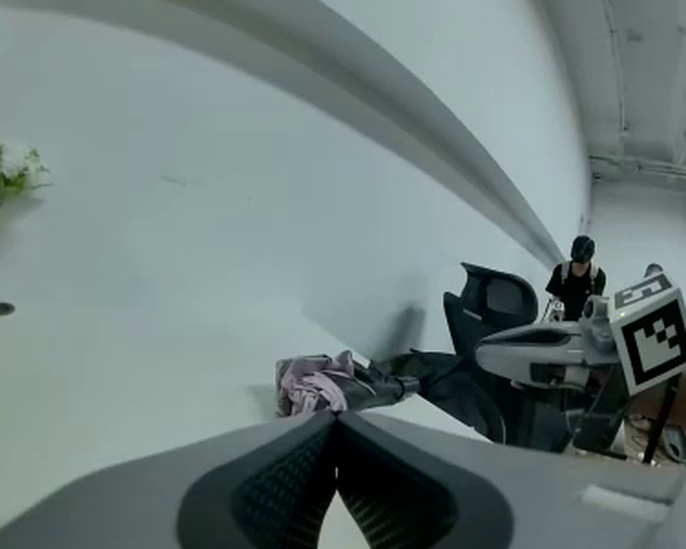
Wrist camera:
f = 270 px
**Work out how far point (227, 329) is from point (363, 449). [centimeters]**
Roughly 52.1 cm.

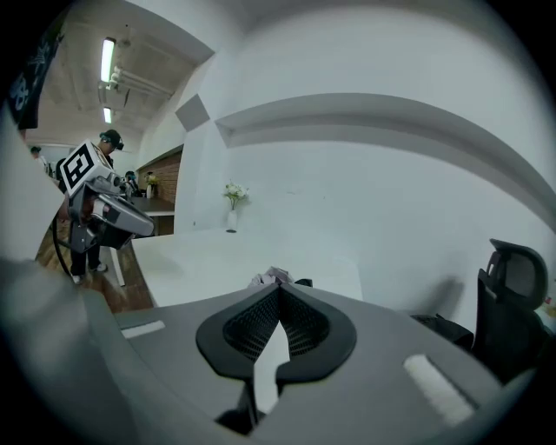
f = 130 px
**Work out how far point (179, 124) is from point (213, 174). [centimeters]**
Roughly 116.6 cm.

